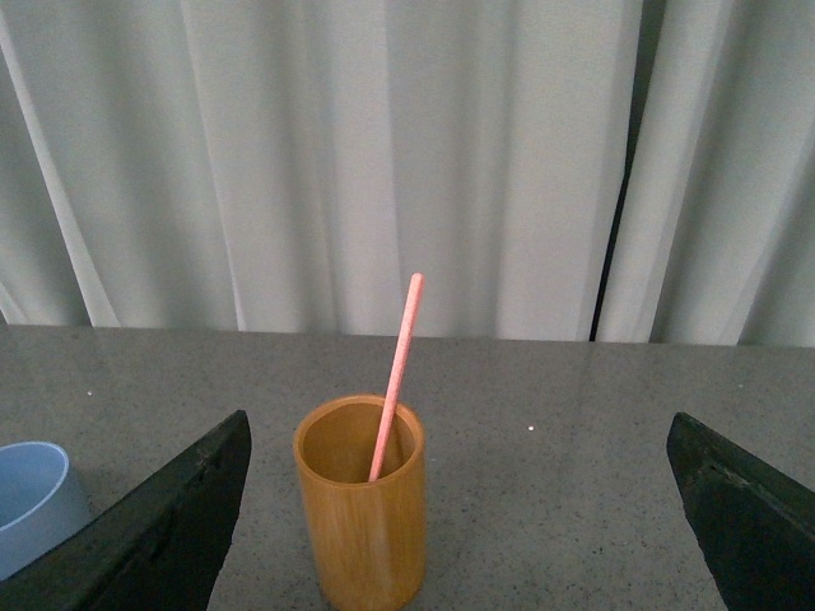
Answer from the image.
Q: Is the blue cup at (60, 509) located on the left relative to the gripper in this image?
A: yes
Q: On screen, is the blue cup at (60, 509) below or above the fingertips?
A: below
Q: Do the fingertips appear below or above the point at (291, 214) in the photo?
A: below
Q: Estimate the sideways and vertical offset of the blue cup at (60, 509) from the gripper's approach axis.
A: 22.8 cm left, 19.8 cm down
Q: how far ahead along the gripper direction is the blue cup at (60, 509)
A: 13.6 cm
